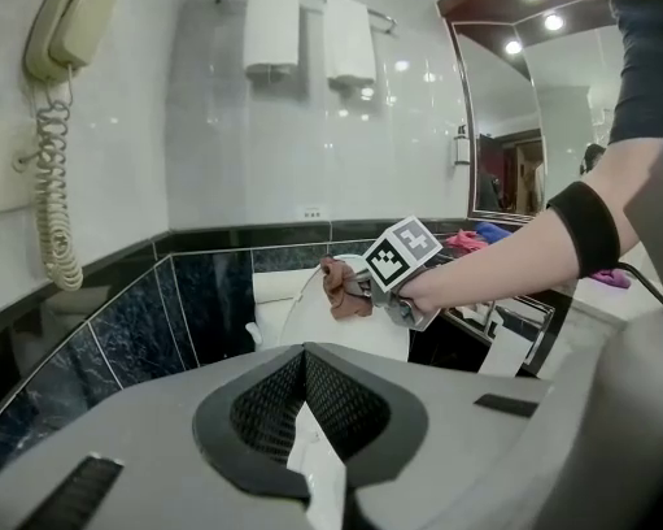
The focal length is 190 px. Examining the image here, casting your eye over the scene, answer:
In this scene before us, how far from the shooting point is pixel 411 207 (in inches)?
26.72

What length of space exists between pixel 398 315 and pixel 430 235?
0.129m

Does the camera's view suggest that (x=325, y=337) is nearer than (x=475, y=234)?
Yes

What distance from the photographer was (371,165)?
22.41 inches

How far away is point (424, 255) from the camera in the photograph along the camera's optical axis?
249 mm

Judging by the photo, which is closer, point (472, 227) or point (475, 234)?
point (475, 234)

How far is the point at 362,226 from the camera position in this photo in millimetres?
619

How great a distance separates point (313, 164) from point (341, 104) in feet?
0.696

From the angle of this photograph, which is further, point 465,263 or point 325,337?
point 325,337

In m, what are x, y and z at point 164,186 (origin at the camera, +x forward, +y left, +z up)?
(0.360, 0.416, 0.192)

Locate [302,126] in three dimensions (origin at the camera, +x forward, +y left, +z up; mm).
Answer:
(454, 69, 377)

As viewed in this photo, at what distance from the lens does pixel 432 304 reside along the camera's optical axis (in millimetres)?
274

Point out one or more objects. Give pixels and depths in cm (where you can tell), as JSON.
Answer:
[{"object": "cloth", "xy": [341, 282], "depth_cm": 40.4}, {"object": "wall phone", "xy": [73, 7]}, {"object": "lid", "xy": [318, 321], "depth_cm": 42.2}]

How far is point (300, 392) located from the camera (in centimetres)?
10.3

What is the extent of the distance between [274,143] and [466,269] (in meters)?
0.502

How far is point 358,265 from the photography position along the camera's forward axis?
434mm

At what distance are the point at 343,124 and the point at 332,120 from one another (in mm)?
34

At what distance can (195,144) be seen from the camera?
363 mm
